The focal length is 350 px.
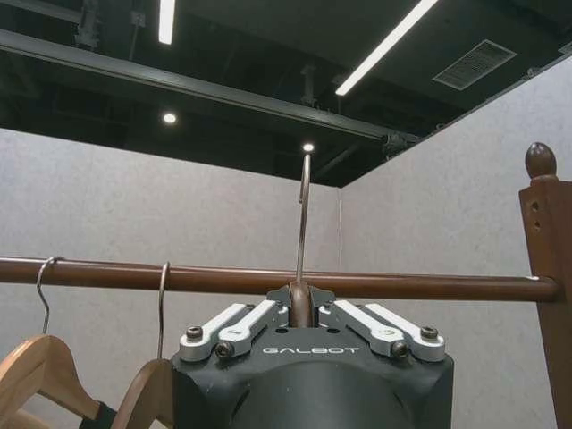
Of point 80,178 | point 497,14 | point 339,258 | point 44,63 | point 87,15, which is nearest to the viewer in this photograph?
point 80,178

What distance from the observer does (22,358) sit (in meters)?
0.273

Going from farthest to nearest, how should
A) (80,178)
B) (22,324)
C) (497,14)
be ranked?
(497,14) → (80,178) → (22,324)

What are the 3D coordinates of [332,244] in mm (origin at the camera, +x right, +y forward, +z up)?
(317, 2235, -176)

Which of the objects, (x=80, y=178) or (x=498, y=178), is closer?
(x=498, y=178)

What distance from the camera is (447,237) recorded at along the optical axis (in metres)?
1.470

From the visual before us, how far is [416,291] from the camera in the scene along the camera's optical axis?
31.3cm

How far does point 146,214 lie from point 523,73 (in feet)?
12.074

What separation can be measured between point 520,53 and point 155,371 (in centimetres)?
400.1

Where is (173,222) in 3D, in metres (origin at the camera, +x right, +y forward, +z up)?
(-0.595, 1.923, -0.029)

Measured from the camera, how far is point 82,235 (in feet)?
5.717

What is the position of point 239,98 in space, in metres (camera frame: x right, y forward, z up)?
(-0.452, 3.745, 1.265)

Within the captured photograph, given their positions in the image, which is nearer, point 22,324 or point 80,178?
point 22,324

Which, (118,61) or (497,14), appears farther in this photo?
(118,61)

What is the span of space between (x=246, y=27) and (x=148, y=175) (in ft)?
6.025

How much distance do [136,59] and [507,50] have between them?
3.866m

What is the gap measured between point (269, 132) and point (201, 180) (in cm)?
378.4

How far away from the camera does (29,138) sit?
65.50 inches

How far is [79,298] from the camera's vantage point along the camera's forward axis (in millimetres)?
1679

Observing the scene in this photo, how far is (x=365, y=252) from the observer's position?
199.9 cm

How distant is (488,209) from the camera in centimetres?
130.7

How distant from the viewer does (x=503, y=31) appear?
294.0 cm

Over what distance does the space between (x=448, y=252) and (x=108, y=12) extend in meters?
3.772
